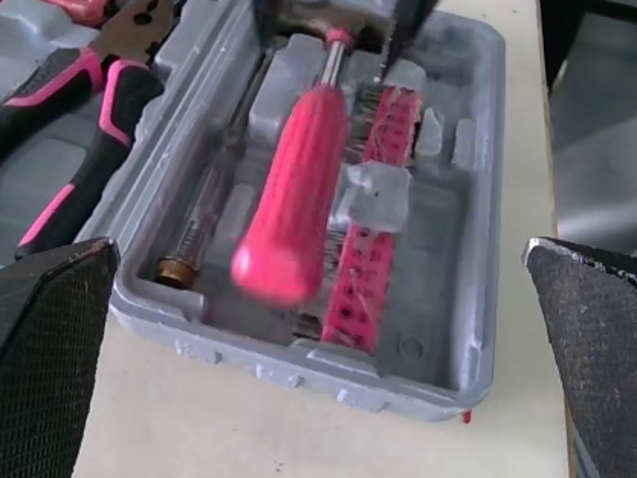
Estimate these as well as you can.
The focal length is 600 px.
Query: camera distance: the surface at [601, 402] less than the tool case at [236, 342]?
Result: Yep
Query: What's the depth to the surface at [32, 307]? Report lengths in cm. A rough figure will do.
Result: Approx. 7 centimetres
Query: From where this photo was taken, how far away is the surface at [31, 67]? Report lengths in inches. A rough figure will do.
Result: Approx. 9 inches
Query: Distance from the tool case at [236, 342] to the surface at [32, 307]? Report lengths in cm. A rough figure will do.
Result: Approx. 11 centimetres
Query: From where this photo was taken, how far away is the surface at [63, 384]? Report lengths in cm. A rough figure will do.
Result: Approx. 8 centimetres
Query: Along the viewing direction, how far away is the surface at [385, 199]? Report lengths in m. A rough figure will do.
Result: Approx. 0.22 metres
